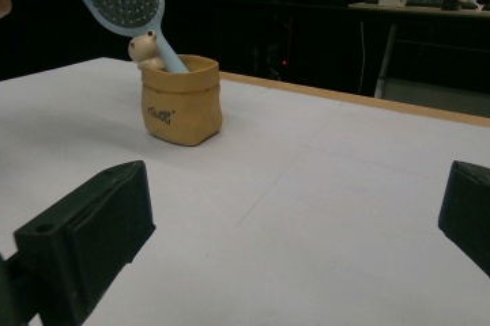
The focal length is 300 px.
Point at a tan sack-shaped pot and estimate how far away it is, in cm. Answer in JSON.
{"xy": [181, 106], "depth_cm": 28.3}
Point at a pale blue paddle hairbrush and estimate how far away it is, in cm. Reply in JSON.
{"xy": [129, 16], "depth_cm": 28.0}
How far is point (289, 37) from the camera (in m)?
1.937
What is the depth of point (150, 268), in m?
0.180
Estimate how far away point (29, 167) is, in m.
0.269
